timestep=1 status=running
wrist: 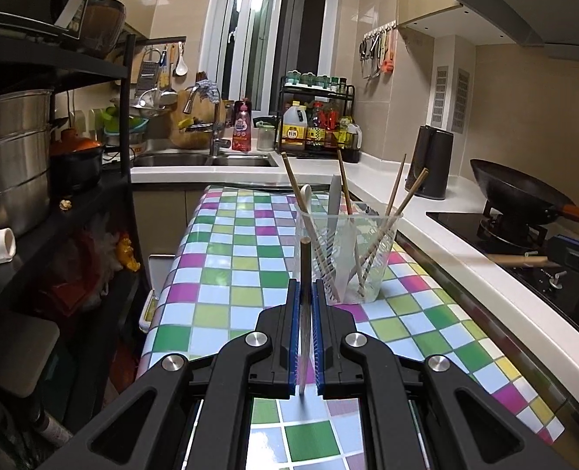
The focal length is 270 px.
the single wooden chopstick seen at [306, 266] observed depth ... 12.4 cm
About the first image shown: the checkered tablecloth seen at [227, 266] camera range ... 47.6 cm
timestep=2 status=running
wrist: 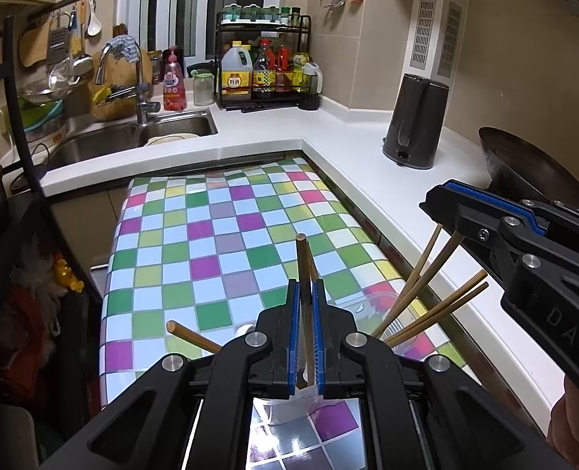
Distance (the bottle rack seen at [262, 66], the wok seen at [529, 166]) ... 100.5 cm
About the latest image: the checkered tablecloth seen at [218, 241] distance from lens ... 47.9 cm
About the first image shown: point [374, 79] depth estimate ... 109.6 cm
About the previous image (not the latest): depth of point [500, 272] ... 40.4 cm
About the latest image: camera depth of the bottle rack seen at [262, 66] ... 92.5 cm
